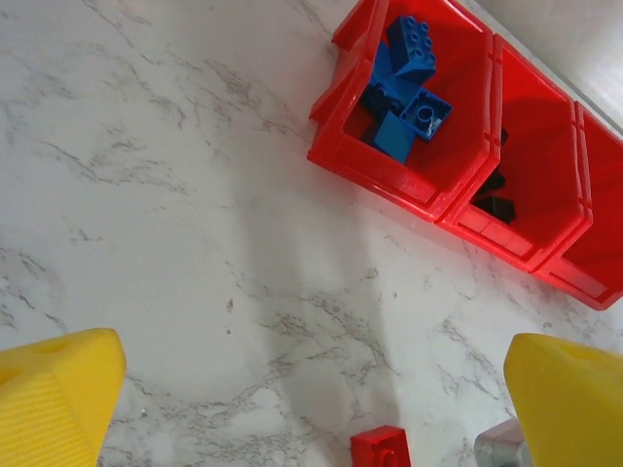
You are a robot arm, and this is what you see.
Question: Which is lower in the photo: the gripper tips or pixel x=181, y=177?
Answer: the gripper tips

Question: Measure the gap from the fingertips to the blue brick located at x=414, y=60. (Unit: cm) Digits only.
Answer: 28.6

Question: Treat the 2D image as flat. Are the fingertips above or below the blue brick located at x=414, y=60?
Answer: below

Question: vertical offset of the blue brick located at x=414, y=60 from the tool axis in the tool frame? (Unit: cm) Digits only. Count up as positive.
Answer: 4.2

